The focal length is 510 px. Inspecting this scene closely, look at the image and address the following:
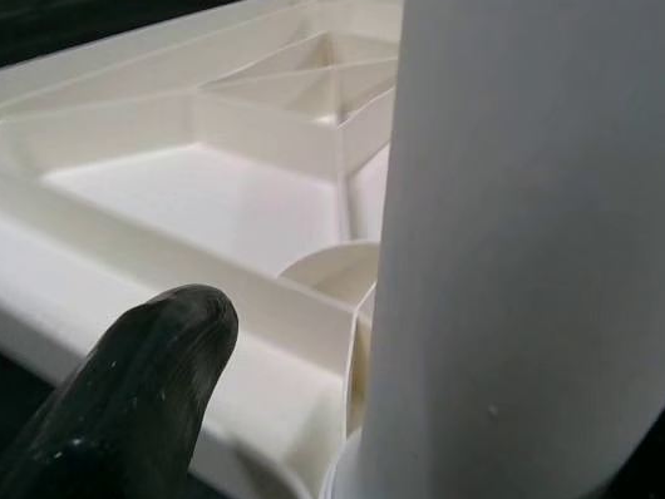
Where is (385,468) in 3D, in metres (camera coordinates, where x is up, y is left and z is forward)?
(-0.030, -0.007, 0.070)

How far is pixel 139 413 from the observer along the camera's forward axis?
6.2 centimetres

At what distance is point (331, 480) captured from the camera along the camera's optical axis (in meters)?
0.088

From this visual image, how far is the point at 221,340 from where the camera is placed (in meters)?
0.084

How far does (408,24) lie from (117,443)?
56 mm

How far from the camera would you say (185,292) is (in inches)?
3.44

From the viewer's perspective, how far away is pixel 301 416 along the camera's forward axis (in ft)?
0.435

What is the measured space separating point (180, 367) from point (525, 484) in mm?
47

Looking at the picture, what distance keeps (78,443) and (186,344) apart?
2.0cm

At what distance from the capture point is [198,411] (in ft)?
0.243

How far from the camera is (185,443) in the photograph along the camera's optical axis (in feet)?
0.225

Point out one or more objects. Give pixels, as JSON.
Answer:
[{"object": "leg", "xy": [538, 238]}]

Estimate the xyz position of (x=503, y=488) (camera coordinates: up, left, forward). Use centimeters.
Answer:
(-2.8, -2.0, 6.1)

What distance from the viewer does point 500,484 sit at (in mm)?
60
